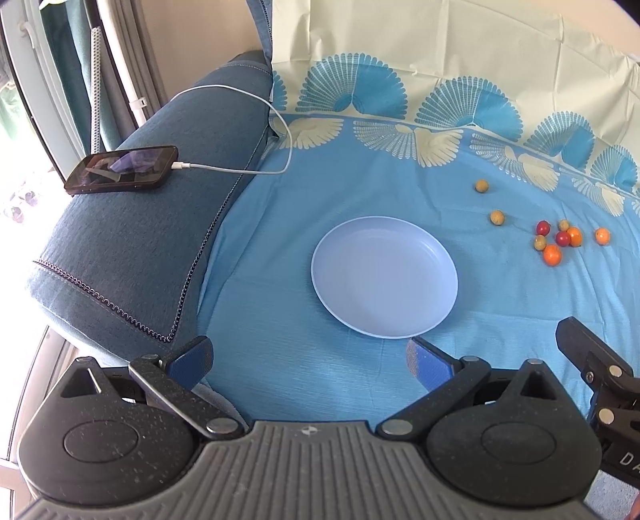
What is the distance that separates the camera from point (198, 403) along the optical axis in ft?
0.227

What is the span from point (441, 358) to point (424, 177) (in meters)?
0.505

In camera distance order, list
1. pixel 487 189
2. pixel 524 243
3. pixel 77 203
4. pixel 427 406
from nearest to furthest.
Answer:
pixel 427 406 < pixel 77 203 < pixel 524 243 < pixel 487 189

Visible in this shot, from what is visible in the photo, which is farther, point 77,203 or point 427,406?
point 77,203

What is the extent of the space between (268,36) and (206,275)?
58.7 cm

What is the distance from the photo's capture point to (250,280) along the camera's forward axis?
40.5 centimetres

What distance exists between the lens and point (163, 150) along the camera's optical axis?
328 mm

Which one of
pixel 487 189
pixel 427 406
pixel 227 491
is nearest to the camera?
pixel 227 491

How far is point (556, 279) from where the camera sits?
0.381 meters

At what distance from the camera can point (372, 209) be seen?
1.577 feet

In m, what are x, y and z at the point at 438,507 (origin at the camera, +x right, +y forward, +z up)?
(0.022, 0.036, -0.042)

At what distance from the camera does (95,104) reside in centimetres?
49.5

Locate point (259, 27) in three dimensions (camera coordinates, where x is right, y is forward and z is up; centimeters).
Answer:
(-12.9, 55.0, 59.4)

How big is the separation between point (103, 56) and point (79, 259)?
0.660m

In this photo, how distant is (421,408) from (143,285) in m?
0.295

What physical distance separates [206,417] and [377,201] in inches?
18.66

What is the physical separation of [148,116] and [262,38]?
415 millimetres

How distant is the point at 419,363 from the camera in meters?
0.124

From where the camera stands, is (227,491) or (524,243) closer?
(227,491)

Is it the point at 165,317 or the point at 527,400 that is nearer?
the point at 527,400

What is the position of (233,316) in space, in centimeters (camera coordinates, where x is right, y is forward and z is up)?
(-10.2, 37.3, -6.3)

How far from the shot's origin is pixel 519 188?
0.512 m

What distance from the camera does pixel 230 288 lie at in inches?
15.66
